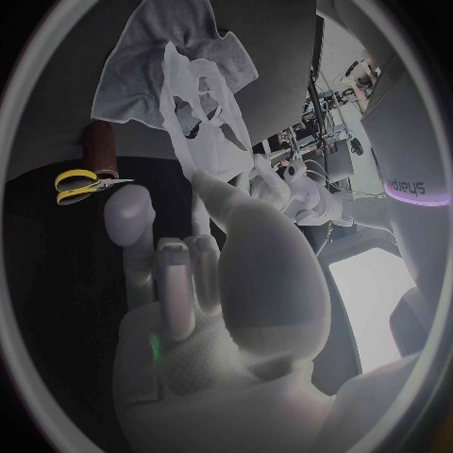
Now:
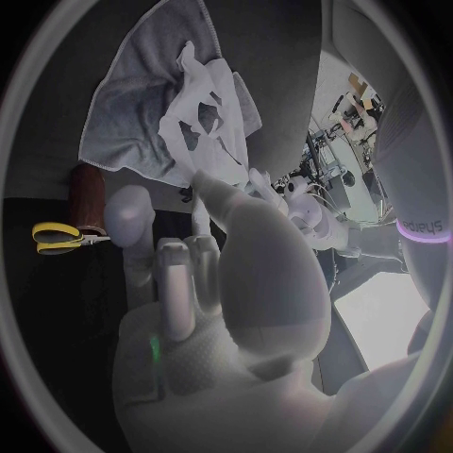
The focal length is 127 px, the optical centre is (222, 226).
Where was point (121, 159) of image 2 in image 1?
[129, 112]
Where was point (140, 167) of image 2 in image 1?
[145, 117]
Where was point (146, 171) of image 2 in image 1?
[151, 121]
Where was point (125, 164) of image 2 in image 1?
[133, 116]
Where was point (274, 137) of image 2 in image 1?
[272, 88]
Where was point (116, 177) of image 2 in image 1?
[124, 129]
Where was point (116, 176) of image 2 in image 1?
[124, 128]
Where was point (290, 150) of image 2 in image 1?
[290, 103]
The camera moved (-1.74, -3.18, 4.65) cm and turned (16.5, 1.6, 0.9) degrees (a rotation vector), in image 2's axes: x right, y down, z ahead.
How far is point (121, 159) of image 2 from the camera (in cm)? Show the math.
Match in image 1: (129, 112)
Lens distortion: too large to triangulate
Depth by eye ≈ 18.7 cm
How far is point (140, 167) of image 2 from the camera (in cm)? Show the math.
Match in image 1: (145, 117)
Lens distortion: too large to triangulate
Depth by eye ≈ 23.7 cm
